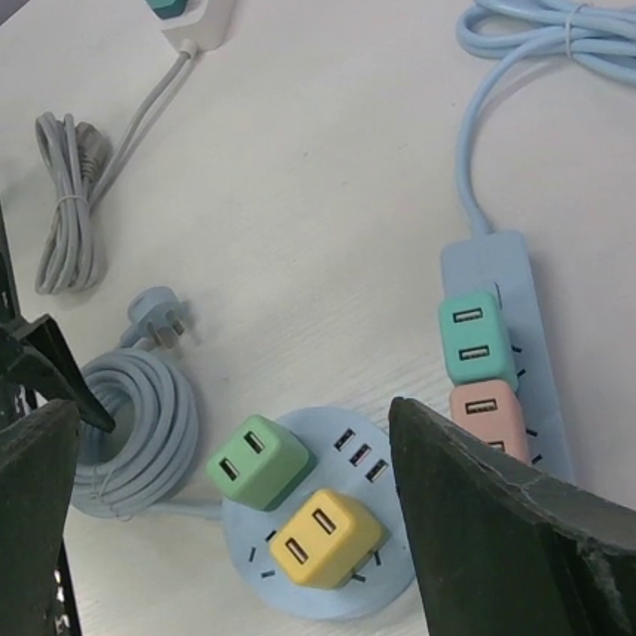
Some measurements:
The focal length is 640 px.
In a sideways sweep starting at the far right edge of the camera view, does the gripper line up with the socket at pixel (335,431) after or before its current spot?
before
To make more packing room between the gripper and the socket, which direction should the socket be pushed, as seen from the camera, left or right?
right
